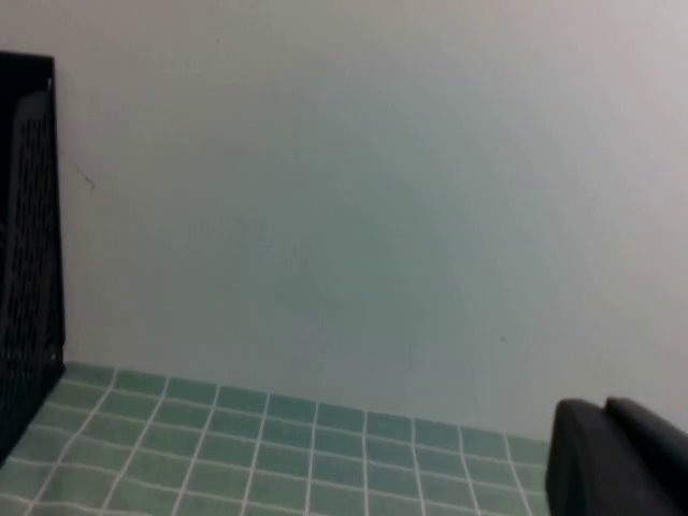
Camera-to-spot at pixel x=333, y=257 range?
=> 58.1 centimeters
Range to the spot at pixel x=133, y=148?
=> 54.4 centimeters
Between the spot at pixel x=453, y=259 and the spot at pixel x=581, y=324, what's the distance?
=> 13.9 centimeters
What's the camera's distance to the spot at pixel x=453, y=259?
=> 58.1 centimeters
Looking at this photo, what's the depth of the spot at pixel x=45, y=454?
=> 49.5 centimeters
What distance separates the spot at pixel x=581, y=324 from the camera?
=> 60.7 centimeters
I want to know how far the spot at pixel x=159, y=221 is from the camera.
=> 56.8 centimeters
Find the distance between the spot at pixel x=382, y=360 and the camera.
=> 62.2 centimeters
